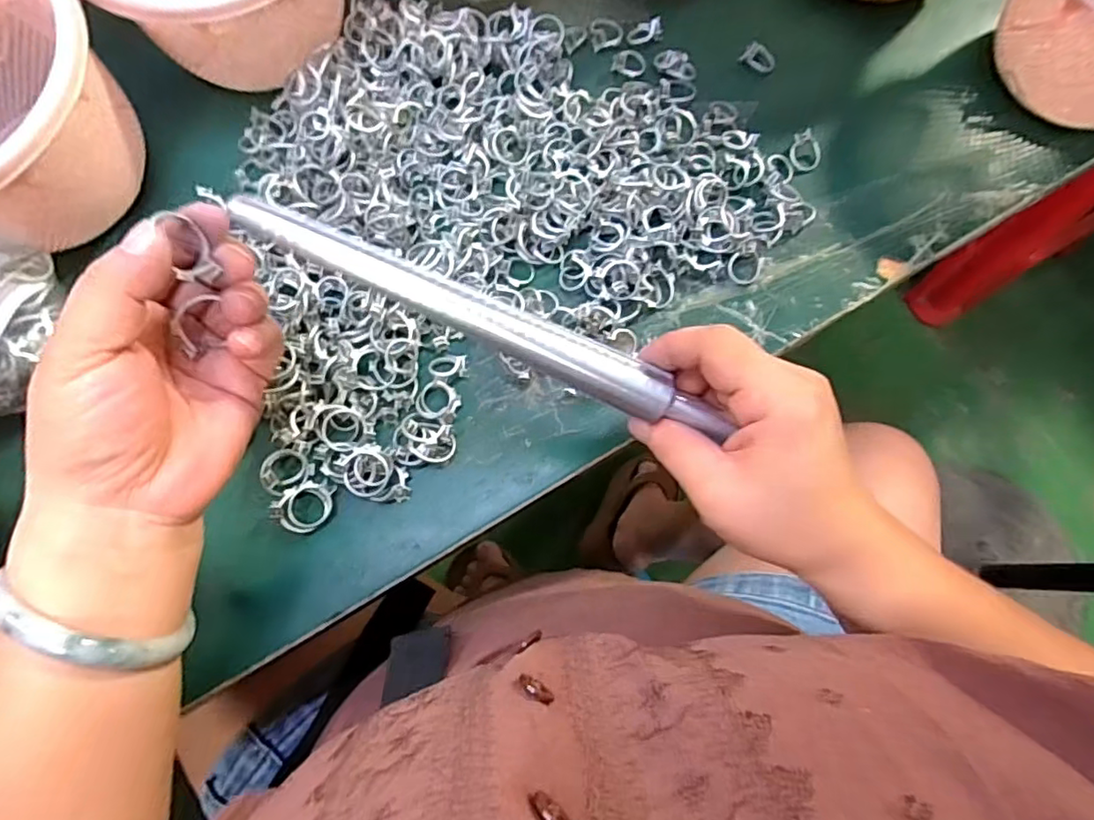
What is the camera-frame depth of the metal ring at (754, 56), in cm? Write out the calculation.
Edge pixels: (743, 49), (774, 68)
True span across the line of sight ≈ 2.3 cm
Apparent span = √((774 - 743)² + (68 - 49)²) = 36 px
Focal length ≈ 600 px
Distance from the camera = focal length · true span / apparent span = 600 · 2.3 / 36 = 38.3 cm
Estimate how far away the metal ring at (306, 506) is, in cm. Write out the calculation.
Edge pixels: (270, 506), (333, 506)
True span across the line of sight ≈ 3.2 cm
Apparent span = 333 - 270 = 63 px
Distance from the camera = focal length · true span / apparent span = 600 · 3.2 / 63 = 30.5 cm
